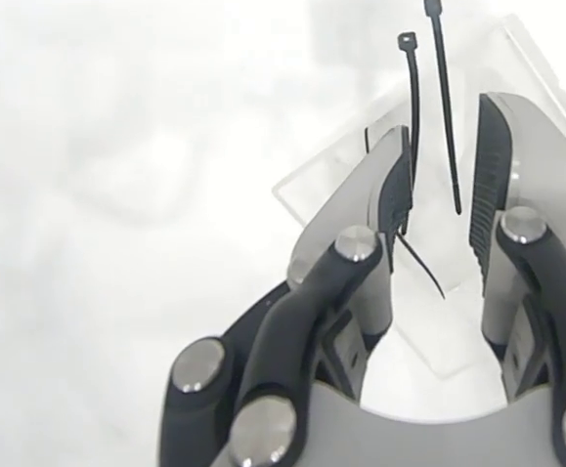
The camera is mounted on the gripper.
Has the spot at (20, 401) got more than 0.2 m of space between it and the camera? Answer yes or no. yes
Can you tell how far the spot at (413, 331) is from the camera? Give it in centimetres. 21.5 cm
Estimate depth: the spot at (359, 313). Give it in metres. 0.085 m
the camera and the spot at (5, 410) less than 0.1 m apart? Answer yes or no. no
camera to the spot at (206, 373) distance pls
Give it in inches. 3.2 in
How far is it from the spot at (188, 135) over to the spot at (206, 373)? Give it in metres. 0.139 m
